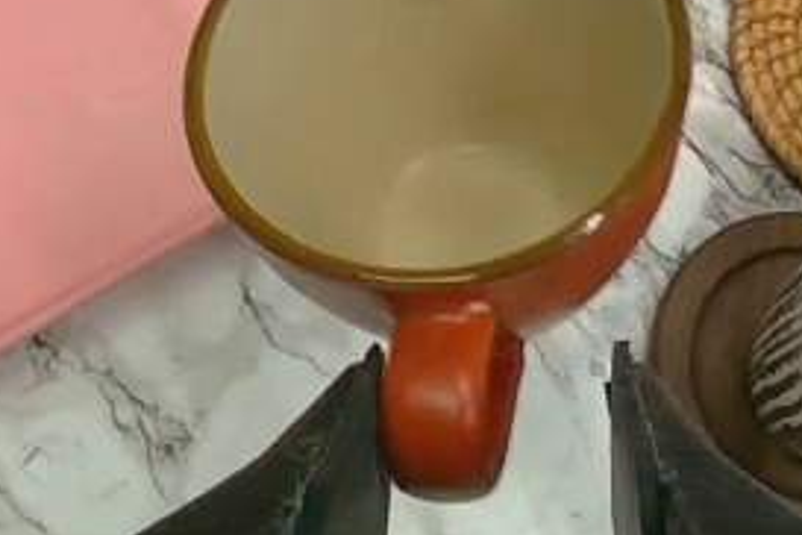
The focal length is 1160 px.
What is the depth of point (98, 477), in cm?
26.8
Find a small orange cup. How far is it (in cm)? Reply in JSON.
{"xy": [445, 154], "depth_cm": 17.6}
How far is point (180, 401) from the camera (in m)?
0.278
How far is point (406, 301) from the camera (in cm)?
13.8
